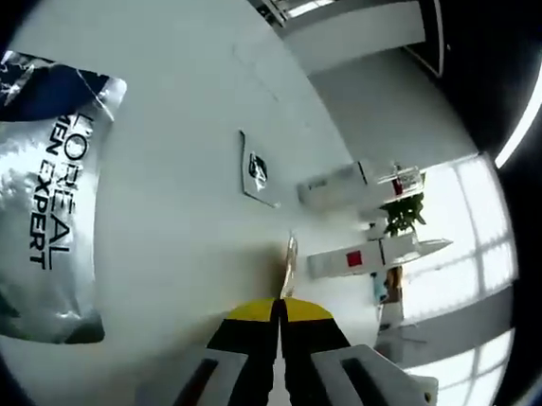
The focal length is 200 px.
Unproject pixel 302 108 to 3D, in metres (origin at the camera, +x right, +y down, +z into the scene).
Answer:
(0.074, -0.225, 0.435)

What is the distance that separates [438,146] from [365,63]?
1877mm

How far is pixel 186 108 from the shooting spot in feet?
0.398

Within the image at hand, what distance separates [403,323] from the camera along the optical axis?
5.307ft

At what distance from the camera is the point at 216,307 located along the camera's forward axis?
0.330 feet

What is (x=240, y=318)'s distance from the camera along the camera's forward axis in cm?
8.4

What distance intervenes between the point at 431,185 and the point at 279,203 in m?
2.439

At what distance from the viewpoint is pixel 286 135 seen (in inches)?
10.90

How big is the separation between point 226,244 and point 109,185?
0.260ft

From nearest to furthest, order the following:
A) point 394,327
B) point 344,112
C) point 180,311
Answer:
1. point 180,311
2. point 394,327
3. point 344,112

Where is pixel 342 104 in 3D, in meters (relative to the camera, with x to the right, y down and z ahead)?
(1.046, -1.457, 2.576)

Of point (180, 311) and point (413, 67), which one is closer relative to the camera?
point (180, 311)

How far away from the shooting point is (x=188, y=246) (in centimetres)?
9.9

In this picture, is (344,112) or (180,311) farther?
(344,112)

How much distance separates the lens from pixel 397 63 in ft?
7.215

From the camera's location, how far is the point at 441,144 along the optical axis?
5.724ft

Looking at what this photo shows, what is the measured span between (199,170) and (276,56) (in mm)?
464

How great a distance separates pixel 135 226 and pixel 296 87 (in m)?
0.514

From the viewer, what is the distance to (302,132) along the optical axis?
0.358 m

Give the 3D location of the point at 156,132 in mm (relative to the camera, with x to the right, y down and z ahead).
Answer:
(-66, -41, 97)

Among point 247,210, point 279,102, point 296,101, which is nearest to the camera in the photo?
point 247,210

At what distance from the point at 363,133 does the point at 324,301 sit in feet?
8.577

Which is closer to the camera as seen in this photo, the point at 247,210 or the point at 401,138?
the point at 247,210
